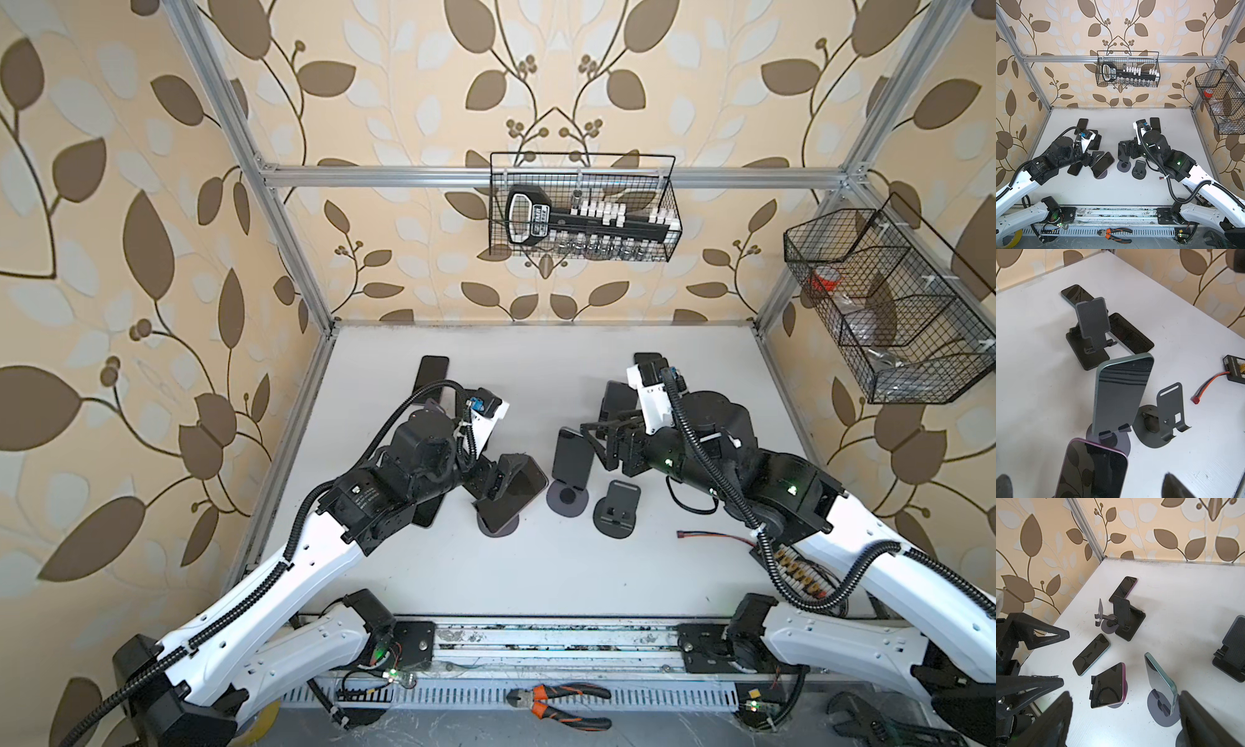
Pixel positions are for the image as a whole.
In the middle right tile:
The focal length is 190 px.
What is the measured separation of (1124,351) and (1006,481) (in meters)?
0.427

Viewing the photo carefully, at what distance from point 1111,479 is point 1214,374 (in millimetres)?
409

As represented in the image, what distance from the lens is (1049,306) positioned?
0.512 metres

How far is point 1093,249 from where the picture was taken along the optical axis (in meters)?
0.750

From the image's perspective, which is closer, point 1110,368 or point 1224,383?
point 1110,368

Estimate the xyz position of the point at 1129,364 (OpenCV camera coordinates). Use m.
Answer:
(0.008, -0.009, 0.219)

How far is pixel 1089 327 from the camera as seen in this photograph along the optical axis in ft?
1.255

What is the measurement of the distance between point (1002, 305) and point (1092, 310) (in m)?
0.283

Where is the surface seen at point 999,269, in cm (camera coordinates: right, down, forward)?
(-34.7, -27.9, 49.2)

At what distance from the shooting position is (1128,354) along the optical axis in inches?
19.26

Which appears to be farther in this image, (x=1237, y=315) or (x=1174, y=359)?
(x=1237, y=315)

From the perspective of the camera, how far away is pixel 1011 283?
0.544 metres

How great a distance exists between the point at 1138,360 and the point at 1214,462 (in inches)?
11.40

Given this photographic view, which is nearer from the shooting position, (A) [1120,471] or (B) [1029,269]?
(A) [1120,471]

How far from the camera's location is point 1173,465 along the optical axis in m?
0.369

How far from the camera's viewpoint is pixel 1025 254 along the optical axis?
1.746 feet

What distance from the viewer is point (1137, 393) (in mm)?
263
